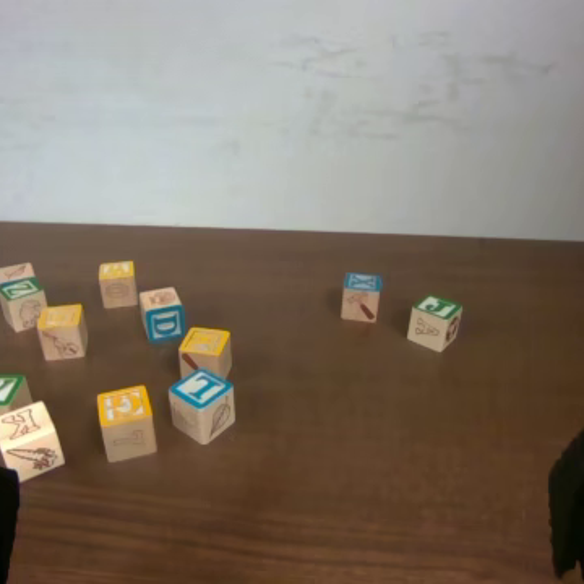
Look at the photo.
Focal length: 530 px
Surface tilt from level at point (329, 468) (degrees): 0 degrees
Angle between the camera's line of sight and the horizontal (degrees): 29 degrees
